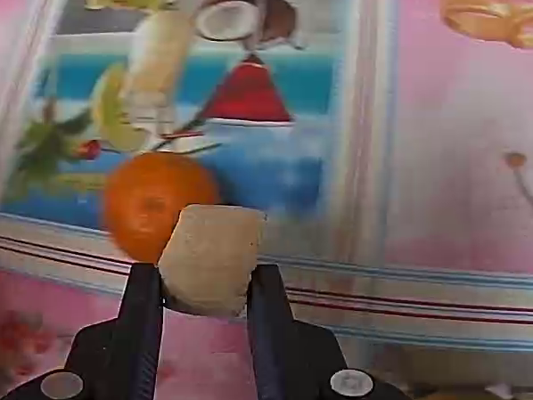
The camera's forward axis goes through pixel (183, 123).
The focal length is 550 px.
What is the camera-relative position of the beige chunk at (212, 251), in mm, with the axes x forward, y left, z up?
(122, -3, -25)
